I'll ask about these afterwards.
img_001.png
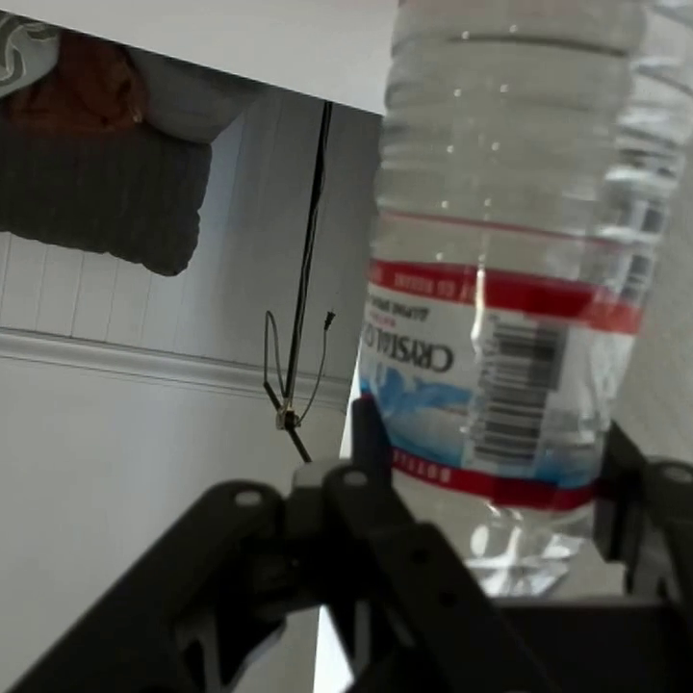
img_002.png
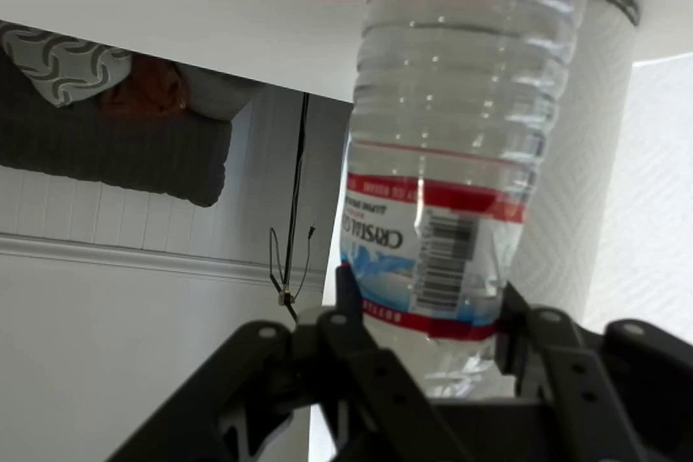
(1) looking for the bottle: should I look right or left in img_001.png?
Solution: right
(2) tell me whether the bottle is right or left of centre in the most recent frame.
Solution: right
